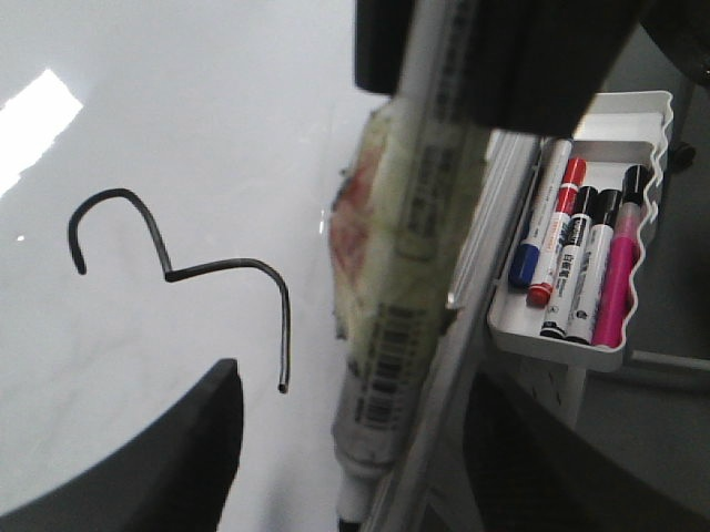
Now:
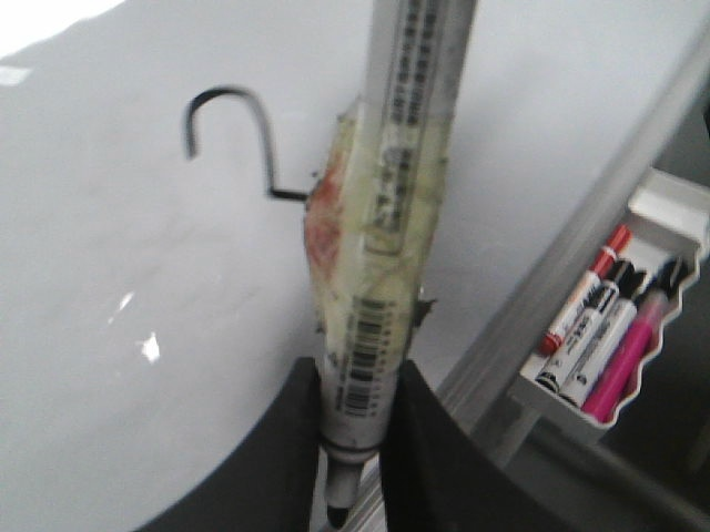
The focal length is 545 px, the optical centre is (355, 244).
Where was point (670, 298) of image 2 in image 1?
[641, 204]
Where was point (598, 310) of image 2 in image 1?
[576, 244]
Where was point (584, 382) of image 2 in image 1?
[584, 317]
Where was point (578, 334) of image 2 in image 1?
[564, 273]
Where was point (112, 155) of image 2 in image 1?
[10, 300]
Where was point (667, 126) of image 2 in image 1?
hidden
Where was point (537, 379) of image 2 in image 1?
[541, 333]
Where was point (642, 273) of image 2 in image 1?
[607, 192]
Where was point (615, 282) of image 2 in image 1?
[584, 212]
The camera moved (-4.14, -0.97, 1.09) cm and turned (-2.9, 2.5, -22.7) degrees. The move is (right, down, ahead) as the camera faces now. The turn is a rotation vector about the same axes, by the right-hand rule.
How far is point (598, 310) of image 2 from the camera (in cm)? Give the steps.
In image 1: (576, 244)
Lens distortion: small
Corrected for the turn = (576, 244) rotated by (2.9, -2.5, 22.7) degrees = (537, 296)
Shift in x = 537 − 598 = -61 px
Pixels from centre = 537 − 355 = 182 px
Depth = (focal length × move right − pixels from centre × move ahead) / shift = (545 × (-4.14) − 182 × 1.09) / (-61) = (-2256.3 − 198.38) / (-61) = -2454.68 / (-61) = 40.2 cm
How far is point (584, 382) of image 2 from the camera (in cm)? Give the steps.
In image 1: (584, 317)
Lens distortion: small
Corrected for the turn = (584, 317) rotated by (2.9, -2.5, 22.7) degrees = (516, 365)
Shift in x = 516 − 584 = -68 px
Pixels from centre = 516 − 355 = 161 px
Depth = (focal length × move right − pixels from centre × move ahead) / shift = (545 × (-4.14) − 161 × 1.09) / (-68) = (-2256.3 − 175.49) / (-68) = -2431.79 / (-68) = 35.8 cm
